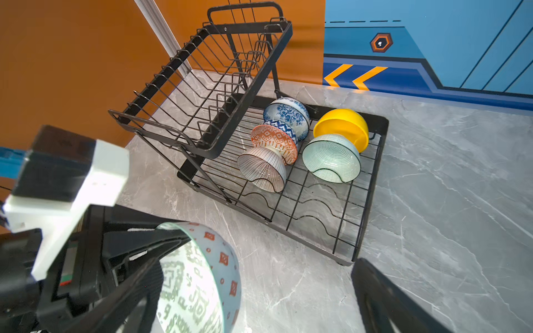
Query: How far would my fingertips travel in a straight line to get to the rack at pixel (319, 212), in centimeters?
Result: roughly 33.1 centimeters
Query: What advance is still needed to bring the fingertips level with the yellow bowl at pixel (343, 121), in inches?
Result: roughly 11.9 inches
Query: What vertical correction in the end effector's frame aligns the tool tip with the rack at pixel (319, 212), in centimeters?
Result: down by 18.1 centimeters
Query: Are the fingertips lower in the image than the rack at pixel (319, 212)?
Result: yes
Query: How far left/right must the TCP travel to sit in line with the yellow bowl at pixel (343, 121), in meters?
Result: right by 0.170 meters
